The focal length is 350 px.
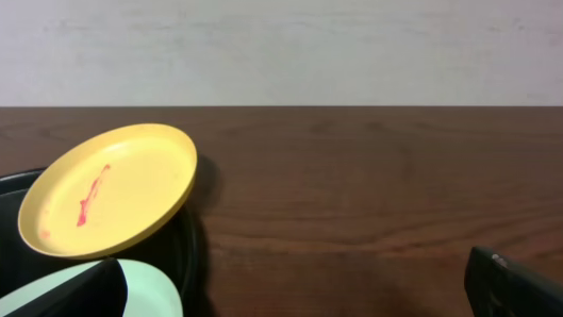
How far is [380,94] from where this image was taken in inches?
23.45

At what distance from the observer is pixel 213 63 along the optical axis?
0.582 meters

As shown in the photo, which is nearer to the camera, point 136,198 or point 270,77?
point 136,198

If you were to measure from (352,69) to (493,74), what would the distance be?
0.765ft

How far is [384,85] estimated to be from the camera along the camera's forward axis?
0.587 m

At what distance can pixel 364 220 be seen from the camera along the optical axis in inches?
14.08

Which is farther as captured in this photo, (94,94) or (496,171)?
(94,94)

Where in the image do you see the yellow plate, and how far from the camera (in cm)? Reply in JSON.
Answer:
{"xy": [108, 188], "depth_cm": 37.7}

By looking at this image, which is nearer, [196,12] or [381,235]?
[381,235]

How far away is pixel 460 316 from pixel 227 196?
0.836 ft

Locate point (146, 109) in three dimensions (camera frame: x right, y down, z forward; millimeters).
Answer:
(-244, -89, 625)

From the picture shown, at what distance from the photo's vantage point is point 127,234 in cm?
32.3

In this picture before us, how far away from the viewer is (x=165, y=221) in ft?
1.048

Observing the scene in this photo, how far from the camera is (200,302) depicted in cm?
28.1

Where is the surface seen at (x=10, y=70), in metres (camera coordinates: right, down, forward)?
(-0.483, -0.156, 0.613)

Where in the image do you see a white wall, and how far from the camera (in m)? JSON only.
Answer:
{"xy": [288, 30], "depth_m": 0.550}

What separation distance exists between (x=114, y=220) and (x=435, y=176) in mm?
365

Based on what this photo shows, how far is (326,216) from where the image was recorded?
1.200 ft

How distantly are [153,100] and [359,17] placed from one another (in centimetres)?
38.1
